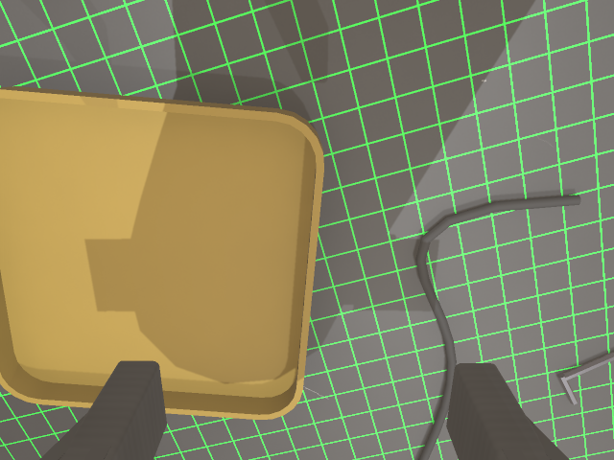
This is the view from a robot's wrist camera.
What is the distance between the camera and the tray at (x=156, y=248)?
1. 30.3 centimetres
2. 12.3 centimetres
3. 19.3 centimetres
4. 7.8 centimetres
3
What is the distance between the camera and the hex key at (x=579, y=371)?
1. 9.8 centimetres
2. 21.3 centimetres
2
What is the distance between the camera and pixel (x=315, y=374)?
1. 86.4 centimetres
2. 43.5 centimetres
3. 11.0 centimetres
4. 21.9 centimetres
4
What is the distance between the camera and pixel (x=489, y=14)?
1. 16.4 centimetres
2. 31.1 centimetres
1
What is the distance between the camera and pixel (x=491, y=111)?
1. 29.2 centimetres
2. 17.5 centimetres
2
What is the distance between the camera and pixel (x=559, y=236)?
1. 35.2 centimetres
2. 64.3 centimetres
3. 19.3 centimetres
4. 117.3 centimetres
3
